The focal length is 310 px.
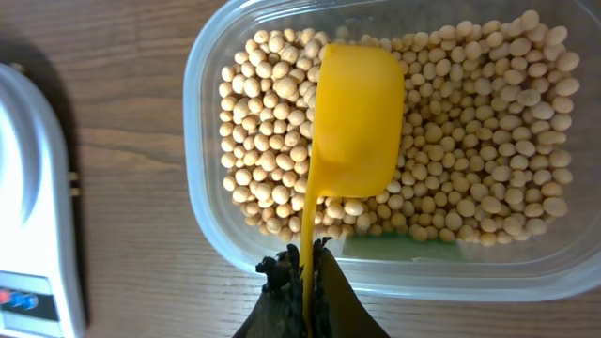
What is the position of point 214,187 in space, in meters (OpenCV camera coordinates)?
(-0.036, 0.009, 0.134)

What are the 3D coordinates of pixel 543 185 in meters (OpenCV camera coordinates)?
(0.094, 0.007, 0.116)

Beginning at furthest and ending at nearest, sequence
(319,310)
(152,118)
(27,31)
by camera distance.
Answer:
(27,31)
(152,118)
(319,310)

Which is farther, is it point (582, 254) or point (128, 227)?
point (128, 227)

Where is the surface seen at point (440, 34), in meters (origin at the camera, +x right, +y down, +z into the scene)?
(0.059, -0.055, 0.124)

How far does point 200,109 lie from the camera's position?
0.419 feet

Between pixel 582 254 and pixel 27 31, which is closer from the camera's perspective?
pixel 582 254

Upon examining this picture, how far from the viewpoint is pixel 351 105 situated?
0.11 m

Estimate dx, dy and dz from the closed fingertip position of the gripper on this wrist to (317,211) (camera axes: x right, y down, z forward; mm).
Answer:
(10, -14, 46)

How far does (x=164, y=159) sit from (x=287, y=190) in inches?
4.73

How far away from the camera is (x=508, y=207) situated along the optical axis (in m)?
0.12

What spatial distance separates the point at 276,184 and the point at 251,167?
0.01 m

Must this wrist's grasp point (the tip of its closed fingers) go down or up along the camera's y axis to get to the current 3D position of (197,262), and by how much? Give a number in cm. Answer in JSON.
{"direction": "down", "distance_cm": 3.3}

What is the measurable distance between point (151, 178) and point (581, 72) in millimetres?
239

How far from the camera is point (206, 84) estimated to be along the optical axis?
0.13 meters

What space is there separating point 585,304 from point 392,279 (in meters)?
0.13

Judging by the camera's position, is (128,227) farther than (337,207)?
Yes

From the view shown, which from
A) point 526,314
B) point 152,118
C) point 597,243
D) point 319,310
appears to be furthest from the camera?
point 152,118

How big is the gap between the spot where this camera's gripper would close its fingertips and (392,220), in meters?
0.06

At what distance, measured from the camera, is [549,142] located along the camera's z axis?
11.4cm

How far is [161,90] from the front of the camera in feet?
0.69

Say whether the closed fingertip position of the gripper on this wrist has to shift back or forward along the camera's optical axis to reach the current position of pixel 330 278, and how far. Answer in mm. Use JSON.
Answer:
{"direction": "back", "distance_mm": 21}

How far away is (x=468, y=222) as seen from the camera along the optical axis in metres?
0.13

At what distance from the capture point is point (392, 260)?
121 mm

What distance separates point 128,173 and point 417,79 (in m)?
0.20

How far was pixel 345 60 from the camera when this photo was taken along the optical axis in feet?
0.38

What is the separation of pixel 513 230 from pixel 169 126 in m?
0.20
